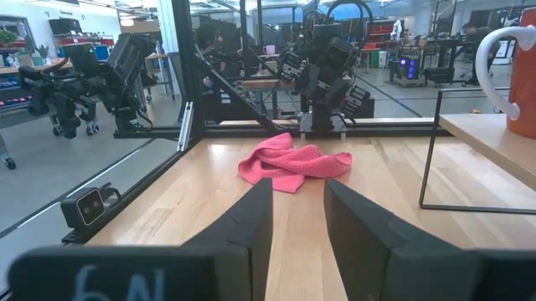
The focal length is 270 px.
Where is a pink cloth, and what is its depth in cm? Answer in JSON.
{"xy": [281, 163], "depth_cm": 56.3}
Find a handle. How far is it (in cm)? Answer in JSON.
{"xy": [507, 32], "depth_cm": 25.4}
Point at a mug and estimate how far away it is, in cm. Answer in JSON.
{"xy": [517, 108], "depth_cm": 27.2}
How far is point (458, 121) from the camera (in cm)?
33.6
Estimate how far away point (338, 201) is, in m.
0.088
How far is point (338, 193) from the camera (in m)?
0.091
